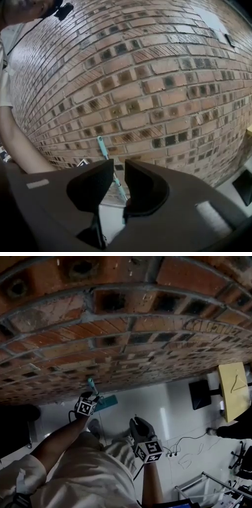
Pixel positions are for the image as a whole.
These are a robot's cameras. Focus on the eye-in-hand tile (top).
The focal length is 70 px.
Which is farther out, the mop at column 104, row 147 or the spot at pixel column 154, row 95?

the mop at column 104, row 147

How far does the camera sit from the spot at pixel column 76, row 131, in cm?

approximately 35.5 centimetres

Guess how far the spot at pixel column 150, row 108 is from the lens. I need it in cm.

approximately 27.6 centimetres

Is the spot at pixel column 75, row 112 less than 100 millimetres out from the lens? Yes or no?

no

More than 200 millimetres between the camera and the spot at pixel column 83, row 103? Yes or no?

yes

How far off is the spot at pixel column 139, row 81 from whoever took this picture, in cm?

approximately 24.8 centimetres

